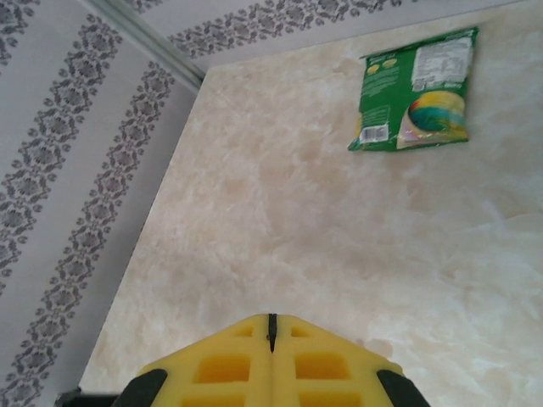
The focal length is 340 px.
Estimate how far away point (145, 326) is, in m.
0.574
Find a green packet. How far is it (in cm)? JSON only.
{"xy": [411, 108], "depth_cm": 38.4}
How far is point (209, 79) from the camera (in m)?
0.735
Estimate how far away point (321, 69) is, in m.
0.535
